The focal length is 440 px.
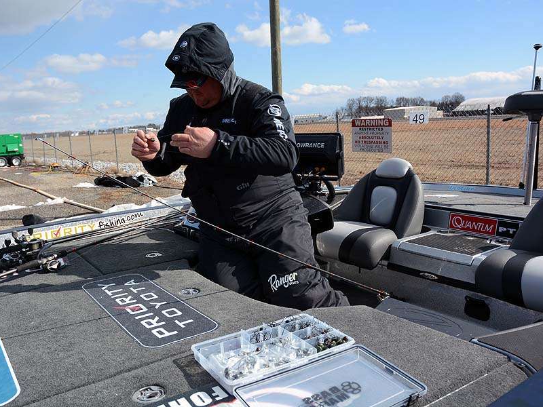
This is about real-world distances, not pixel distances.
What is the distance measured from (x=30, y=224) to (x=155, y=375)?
199cm

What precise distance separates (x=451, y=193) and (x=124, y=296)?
3.29 meters

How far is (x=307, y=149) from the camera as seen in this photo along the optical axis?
351 cm

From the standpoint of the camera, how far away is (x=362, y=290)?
3.25 m

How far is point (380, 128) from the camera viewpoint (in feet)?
26.0

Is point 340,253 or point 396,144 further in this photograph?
point 396,144

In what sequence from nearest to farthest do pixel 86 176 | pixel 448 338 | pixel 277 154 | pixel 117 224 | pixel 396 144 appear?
pixel 448 338
pixel 277 154
pixel 117 224
pixel 86 176
pixel 396 144

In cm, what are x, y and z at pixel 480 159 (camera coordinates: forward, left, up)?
(1557, -721, 151)

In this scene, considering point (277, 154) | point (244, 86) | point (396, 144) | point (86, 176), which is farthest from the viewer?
point (396, 144)

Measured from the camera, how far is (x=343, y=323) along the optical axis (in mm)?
1387

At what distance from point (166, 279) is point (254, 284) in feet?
1.57

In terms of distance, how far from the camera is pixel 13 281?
6.54 feet

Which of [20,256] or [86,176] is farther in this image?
[86,176]

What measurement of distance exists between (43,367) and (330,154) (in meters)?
2.56

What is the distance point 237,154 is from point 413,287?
1734mm

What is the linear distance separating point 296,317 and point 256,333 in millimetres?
164

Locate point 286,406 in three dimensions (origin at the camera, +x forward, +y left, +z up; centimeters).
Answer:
(99, -3, -45)

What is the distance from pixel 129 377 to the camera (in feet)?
3.75

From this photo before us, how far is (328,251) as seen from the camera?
3.20 metres

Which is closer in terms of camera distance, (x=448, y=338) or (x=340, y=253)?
(x=448, y=338)

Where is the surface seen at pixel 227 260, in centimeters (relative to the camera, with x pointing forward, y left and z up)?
(223, 22, -29)

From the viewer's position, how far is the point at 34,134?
1838cm

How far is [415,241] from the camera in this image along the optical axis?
297 cm
